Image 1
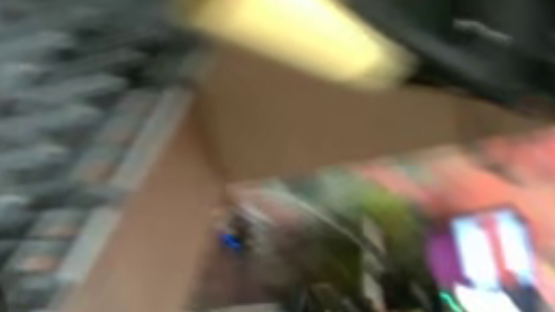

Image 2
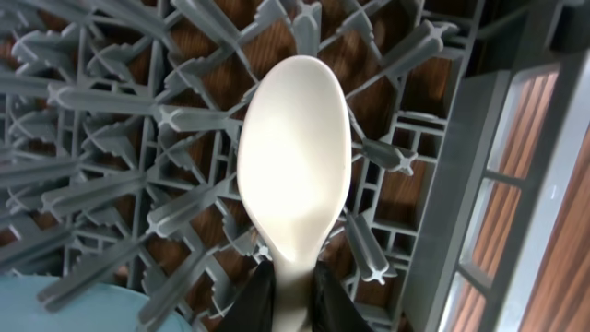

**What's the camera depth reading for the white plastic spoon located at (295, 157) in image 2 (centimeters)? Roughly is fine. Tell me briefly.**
Looks like 10 cm.

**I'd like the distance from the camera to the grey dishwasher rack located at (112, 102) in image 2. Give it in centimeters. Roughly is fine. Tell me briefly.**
Its depth is about 17 cm.

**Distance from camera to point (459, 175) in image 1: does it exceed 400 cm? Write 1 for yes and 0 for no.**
0

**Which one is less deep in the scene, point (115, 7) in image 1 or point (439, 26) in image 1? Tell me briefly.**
Point (439, 26) in image 1 is closest.

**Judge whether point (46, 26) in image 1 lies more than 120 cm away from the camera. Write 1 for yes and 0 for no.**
0

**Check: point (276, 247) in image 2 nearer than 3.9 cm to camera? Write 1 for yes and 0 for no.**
0

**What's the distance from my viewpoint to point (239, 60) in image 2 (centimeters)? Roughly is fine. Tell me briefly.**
21 cm or so.

